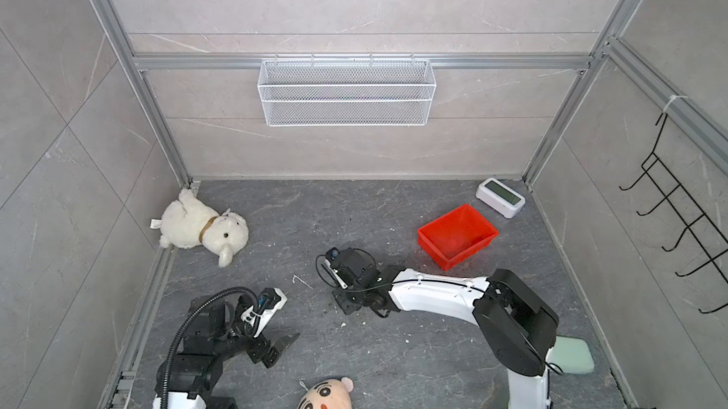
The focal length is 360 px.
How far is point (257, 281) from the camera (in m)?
0.989
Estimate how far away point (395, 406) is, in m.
0.790
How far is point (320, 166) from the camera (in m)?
1.241
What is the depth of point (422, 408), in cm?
78.9
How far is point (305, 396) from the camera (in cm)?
74.3
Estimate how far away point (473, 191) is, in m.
1.204
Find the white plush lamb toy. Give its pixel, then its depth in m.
(185, 223), 1.001 m
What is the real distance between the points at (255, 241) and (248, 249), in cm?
3.7
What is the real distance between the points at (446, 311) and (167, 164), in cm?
99.1
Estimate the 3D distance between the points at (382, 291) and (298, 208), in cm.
56.6
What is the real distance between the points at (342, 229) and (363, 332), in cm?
32.8
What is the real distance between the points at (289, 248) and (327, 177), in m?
0.327
